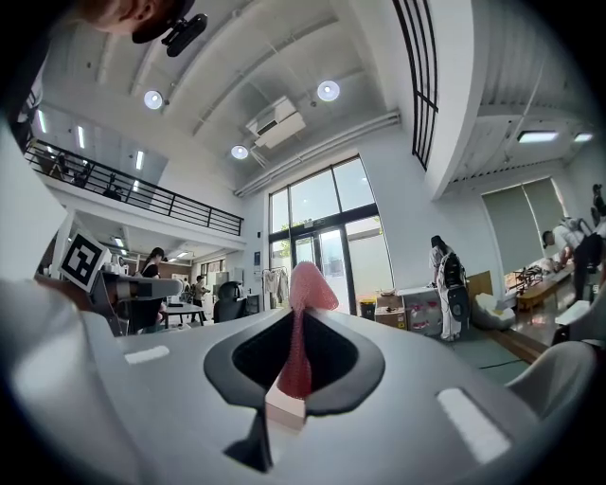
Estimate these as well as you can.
**Question:** quick q: the spot at 204,249 farther from cam than the spot at 337,141?
1) Yes
2) No
**Answer:** 1) Yes

**Question:** Distance of the spot at 187,277 from the lens?
1) 12.51 m
2) 22.58 m
3) 6.93 m
**Answer:** 3) 6.93 m

**Question:** How much further from the lens than the spot at 347,288 is the spot at 284,217?
1) 1.59 m
2) 2.27 m
**Answer:** 1) 1.59 m

**Question:** I'm trying to figure out if the spot at 227,276 or the spot at 314,204 is closer to the camera. Which?
1) the spot at 314,204
2) the spot at 227,276
**Answer:** 1) the spot at 314,204

